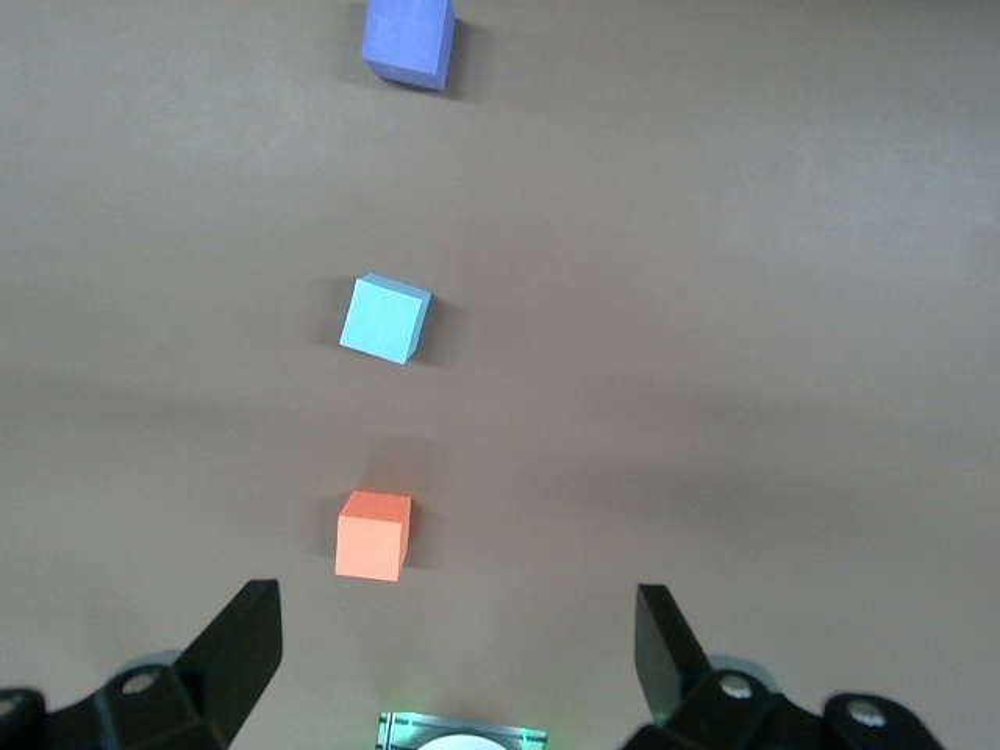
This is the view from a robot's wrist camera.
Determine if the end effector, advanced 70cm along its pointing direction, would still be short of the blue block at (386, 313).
no
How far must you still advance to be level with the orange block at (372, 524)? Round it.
Still 39cm.
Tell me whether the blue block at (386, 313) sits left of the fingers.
yes
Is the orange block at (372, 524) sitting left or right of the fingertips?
Going by the photo, left.
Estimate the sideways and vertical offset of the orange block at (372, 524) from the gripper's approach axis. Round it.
It's 11cm left and 13cm down.
